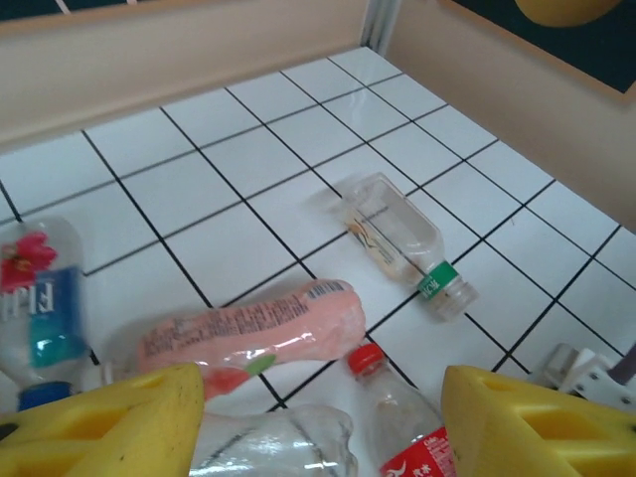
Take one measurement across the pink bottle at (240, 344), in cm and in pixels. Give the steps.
Actual size: about 19.9 cm
Endpoints: (100, 381), (362, 313)
Size in the image = sqrt((362 - 100)^2 + (381 - 313)^2) = 271 px
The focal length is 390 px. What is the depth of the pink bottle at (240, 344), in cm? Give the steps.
Depth = focal length * actual size / size in the image = 390 * 19.9 / 271 = 28.6 cm
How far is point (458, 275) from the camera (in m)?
0.369
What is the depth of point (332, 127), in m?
0.550
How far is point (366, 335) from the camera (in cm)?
36.7
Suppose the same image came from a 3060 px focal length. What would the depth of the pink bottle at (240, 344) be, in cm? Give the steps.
Depth = focal length * actual size / size in the image = 3060 * 19.9 / 271 = 224.7 cm
